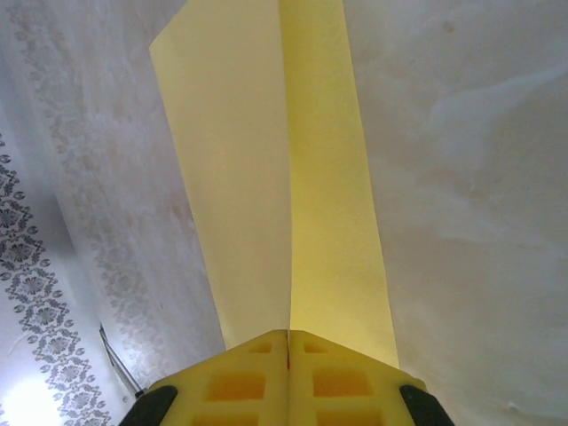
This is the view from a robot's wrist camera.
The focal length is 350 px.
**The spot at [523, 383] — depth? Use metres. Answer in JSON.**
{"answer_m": 0.070}

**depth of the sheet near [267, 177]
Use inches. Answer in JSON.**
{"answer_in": 3.6}

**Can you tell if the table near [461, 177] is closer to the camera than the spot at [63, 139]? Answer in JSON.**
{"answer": true}

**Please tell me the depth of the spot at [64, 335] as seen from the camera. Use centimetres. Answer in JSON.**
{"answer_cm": 61.1}

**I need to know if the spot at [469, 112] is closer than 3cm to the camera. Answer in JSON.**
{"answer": false}

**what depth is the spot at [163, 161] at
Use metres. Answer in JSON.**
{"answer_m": 0.173}

